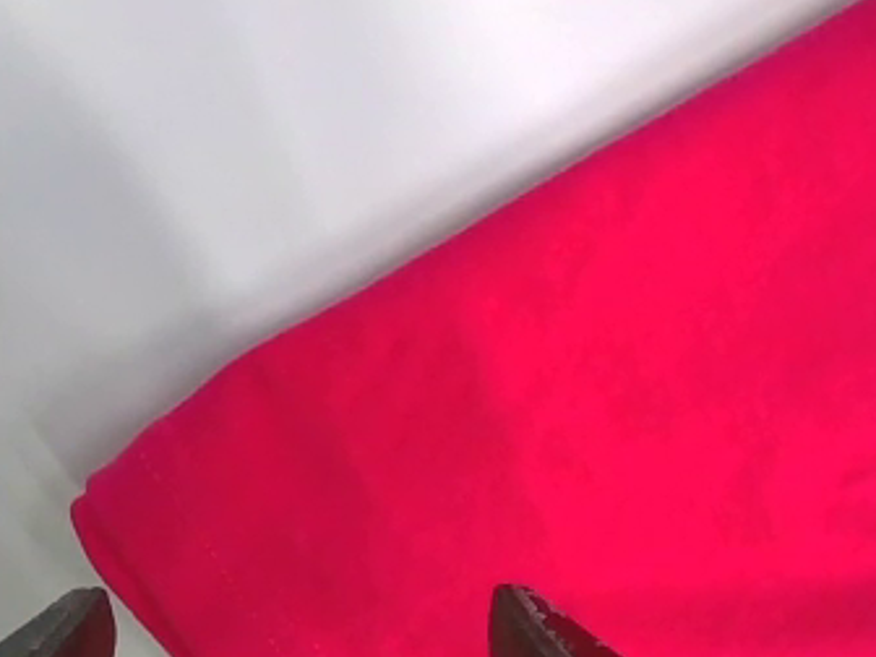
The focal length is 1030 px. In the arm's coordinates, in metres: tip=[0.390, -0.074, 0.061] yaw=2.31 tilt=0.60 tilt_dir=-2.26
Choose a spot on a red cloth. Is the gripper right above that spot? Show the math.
Red cloth: at (773, 392)
Where the gripper would land: (329, 514)
Offset right in the picture ≈ 0.077 m
Offset up in the picture ≈ 0.023 m
Picture right, in the arm's axes = (cos(yaw), sin(yaw)) = (cos(2.31), sin(2.31)) = (-0.674, 0.739)
Picture up, in the arm's axes = (-sin(yaw), cos(yaw)) = (-0.739, -0.674)
Move = offset right · picture right + offset up · picture up = 0.077 · (-0.674, 0.739) + 0.023 · (-0.739, -0.674) = (-0.069, 0.041) m
Goal = tip + move = (0.390, -0.074) + (-0.069, 0.041) = (0.321, -0.033) m
Distance to move = √((-0.069)² + 0.041²) = 0.080 m
Lined up (within 0.02 m)? 0.080 ≥ 0.02, so no
